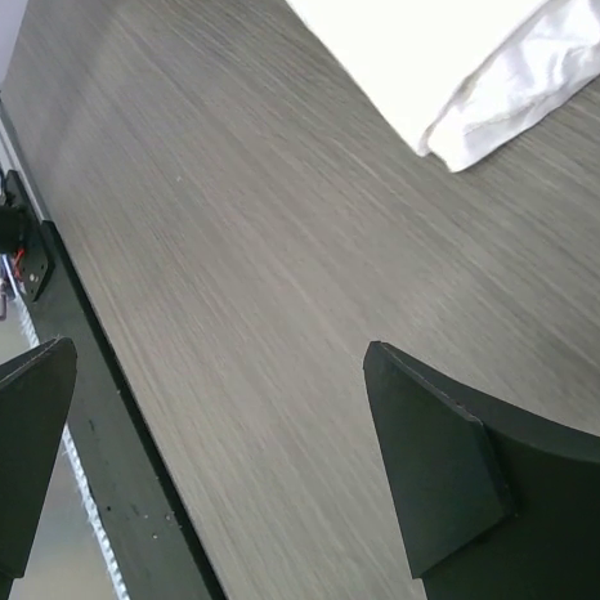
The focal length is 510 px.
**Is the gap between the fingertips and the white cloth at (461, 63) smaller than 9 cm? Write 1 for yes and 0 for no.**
0

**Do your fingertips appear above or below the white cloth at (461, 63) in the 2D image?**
below

